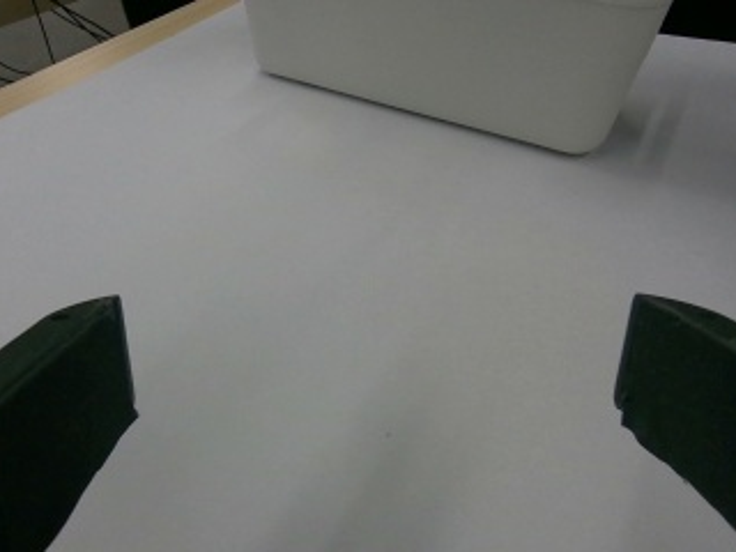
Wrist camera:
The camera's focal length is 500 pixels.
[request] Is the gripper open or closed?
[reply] Open
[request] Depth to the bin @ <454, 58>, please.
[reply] 12.2 inches
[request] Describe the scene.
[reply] Two dark gripper fingers reach in from the left and right over a pale, mostly empty surface. A light-coloured container with rounded corners sits at the top of the view. A wooden edge and some thin dark cables are visible in the upper left.
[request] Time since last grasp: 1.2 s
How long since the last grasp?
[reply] 1.2 s
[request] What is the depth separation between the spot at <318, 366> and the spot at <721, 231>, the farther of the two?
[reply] 2.7 inches
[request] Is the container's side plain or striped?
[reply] Plain
